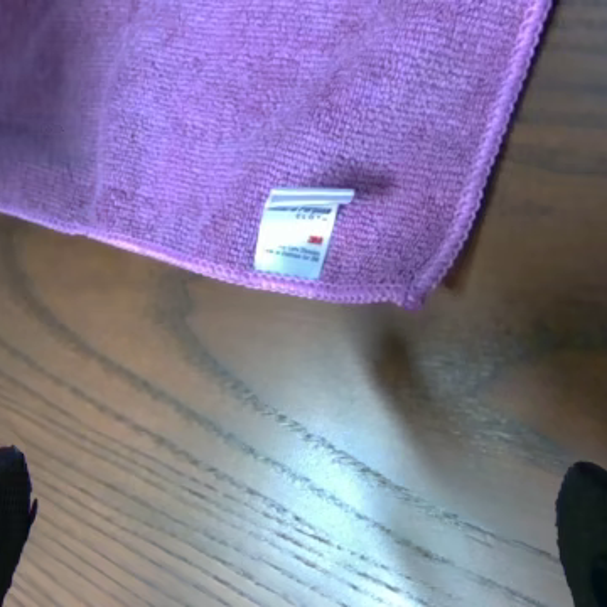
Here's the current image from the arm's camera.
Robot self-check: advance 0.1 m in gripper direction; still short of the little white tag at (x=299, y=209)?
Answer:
nope
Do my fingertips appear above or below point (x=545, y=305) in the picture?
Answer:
below
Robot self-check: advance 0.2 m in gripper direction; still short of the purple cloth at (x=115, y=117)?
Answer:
nope
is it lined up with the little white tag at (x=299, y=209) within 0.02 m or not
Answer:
nope
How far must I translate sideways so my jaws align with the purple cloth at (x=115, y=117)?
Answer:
left by 6 cm
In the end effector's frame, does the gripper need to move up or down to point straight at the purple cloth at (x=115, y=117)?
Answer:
up
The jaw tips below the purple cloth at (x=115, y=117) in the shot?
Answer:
yep
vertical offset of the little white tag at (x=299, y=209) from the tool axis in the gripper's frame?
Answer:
up by 3 cm
